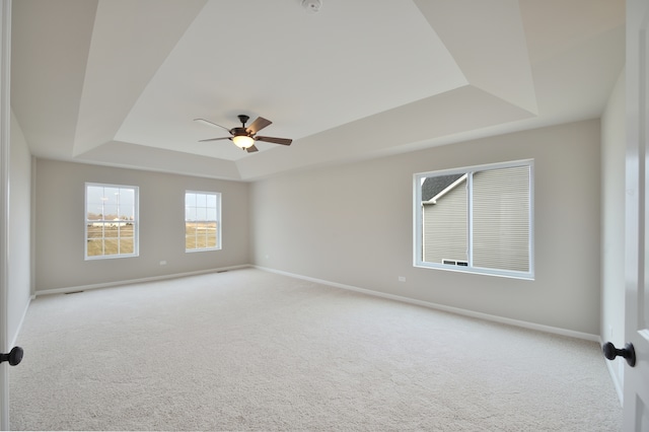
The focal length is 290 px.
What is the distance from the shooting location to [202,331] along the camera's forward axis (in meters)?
3.57

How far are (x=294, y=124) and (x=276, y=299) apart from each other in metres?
2.87

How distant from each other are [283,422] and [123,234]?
588cm

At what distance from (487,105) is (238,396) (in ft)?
12.3

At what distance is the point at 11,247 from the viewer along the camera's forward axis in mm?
3318

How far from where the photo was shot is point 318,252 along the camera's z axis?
246 inches

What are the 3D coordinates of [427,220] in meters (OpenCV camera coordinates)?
(1.68, 0.07, 4.79)

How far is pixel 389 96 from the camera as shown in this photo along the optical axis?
3.44 meters

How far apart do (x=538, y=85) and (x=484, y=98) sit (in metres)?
0.70

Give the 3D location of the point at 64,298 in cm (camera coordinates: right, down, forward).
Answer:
(-441, 140, 497)

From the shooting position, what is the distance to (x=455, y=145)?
4293mm

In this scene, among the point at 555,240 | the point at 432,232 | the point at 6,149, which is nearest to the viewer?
the point at 6,149

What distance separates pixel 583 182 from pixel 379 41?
2.85 meters

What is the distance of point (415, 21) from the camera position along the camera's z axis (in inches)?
84.1

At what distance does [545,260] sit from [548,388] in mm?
1714

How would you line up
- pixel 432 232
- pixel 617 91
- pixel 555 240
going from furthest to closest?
1. pixel 432 232
2. pixel 555 240
3. pixel 617 91

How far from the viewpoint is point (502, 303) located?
385 cm

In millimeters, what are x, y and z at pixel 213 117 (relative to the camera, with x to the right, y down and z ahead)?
(-1526, -1359, 4031)

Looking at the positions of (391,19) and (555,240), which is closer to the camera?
(391,19)

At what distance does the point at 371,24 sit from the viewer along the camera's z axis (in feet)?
7.14

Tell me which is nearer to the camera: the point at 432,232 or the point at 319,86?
the point at 319,86

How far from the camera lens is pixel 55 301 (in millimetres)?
4793
